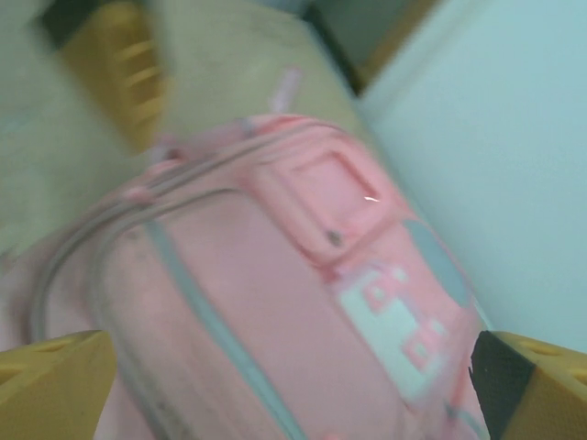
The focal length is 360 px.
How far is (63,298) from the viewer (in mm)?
200

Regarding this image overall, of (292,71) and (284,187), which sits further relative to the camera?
(292,71)

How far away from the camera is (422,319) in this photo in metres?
0.32

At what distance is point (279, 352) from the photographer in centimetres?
22.9

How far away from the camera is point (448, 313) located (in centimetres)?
34.6

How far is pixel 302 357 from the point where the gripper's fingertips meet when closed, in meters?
0.15

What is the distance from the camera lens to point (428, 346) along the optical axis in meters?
0.31

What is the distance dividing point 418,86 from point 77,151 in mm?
563

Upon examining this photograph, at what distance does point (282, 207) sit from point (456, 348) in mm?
207

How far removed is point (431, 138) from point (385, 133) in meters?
0.10

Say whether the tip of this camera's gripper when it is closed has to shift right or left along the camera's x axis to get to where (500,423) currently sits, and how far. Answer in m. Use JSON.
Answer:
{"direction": "right", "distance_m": 0.047}

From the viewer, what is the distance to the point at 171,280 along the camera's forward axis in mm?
220

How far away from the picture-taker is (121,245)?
0.22 metres

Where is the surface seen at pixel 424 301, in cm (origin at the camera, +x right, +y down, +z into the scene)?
(12.4, 7.8, 33.6)

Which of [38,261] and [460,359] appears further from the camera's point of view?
[460,359]

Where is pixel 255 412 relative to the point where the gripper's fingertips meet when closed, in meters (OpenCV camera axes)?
(-0.021, 0.076, 0.109)

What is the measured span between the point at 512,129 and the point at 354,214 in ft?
1.14

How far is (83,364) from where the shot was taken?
8.2 centimetres

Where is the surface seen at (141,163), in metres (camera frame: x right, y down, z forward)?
(-0.150, -0.054, 0.360)

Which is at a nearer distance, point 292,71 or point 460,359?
point 460,359

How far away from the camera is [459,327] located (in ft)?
1.13

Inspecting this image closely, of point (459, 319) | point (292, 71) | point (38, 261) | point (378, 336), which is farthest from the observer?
point (292, 71)

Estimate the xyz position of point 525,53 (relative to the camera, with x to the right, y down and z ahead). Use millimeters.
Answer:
(334, -235, 512)

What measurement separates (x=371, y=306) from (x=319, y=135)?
20.1 cm

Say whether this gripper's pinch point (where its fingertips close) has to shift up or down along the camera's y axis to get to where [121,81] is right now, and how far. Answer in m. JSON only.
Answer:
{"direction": "up", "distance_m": 0.096}

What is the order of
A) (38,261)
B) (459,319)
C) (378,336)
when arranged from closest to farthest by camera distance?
(38,261) < (378,336) < (459,319)

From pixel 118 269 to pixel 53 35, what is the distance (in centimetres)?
12.5
